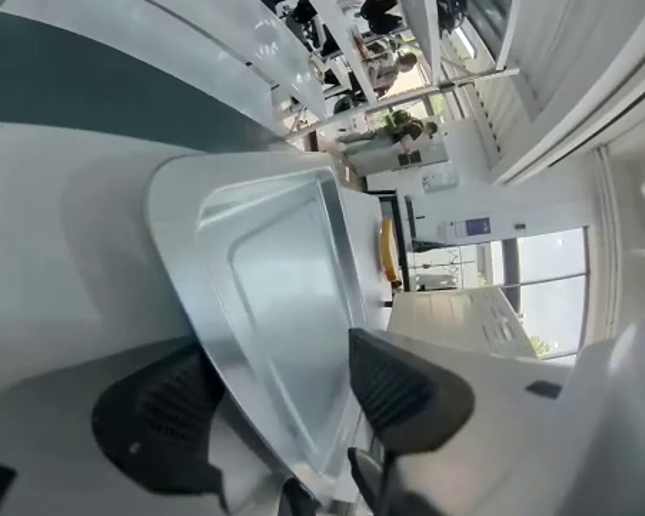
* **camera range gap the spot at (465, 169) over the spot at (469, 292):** 9.4 feet
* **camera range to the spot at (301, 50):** 3.8 feet
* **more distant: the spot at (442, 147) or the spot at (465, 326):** The spot at (442, 147)
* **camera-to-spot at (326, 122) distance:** 4.6 feet
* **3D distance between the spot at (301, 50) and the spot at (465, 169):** 11.3 feet
